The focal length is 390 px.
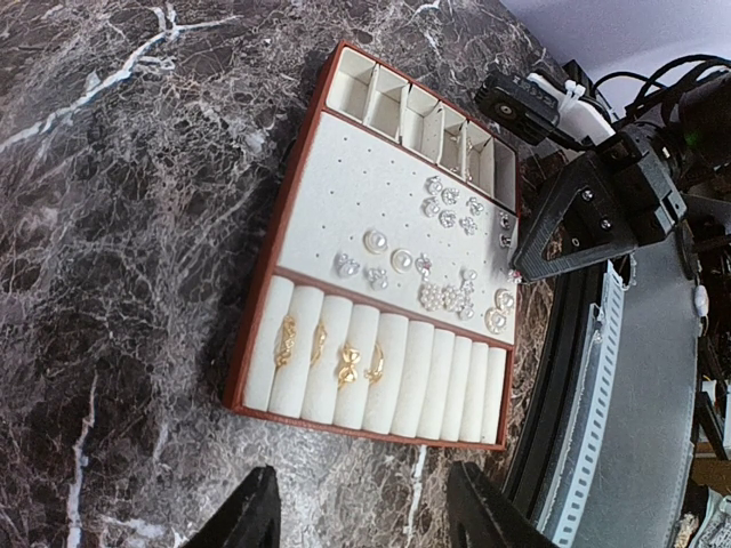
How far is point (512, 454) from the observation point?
0.234 meters

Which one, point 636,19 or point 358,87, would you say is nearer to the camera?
point 358,87

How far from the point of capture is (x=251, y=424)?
161mm

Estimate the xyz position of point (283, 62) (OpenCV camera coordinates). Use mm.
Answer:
(-44, -130, 212)

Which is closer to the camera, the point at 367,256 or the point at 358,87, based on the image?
the point at 367,256

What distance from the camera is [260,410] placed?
144 mm

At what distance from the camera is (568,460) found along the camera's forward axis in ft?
0.855

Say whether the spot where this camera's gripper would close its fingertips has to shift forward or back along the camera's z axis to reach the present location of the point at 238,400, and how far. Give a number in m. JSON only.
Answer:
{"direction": "forward", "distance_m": 0.047}

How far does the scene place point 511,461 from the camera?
0.761ft

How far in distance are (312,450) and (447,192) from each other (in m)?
0.155

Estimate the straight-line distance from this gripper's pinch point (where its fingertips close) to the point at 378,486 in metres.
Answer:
0.107

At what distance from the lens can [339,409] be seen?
0.161 metres

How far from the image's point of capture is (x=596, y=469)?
280 millimetres

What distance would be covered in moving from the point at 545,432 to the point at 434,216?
0.185 m

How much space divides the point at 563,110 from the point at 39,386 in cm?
31.8

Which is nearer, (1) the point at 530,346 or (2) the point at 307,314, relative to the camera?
(2) the point at 307,314

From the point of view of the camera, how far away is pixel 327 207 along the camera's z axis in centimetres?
17.8

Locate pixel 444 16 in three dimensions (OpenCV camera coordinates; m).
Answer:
(0.087, -0.252, 0.318)

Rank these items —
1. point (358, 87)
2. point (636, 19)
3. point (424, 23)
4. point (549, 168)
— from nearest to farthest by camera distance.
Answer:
point (358, 87) < point (424, 23) < point (549, 168) < point (636, 19)

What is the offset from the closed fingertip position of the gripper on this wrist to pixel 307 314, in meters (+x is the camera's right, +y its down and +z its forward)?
(-0.023, -0.038, 0.071)

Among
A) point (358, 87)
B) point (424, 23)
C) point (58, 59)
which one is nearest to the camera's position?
point (58, 59)

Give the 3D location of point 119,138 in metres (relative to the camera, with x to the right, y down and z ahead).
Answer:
(-0.113, -0.065, 0.156)

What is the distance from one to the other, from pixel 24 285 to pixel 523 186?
341 mm

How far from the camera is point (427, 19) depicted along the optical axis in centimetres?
30.1

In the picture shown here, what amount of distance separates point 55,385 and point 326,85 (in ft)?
0.642

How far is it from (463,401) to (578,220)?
0.138 meters

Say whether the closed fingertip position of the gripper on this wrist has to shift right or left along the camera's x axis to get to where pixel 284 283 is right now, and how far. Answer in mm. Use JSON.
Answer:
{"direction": "left", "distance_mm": 32}
